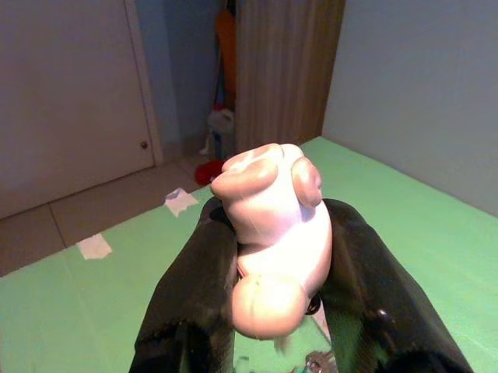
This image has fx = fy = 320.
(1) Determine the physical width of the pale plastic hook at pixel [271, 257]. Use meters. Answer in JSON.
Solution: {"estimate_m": 0.02}
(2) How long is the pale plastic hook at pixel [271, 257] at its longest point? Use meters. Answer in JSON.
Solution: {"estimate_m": 0.04}
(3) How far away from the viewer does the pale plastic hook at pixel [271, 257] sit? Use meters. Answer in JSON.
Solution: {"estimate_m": 0.07}
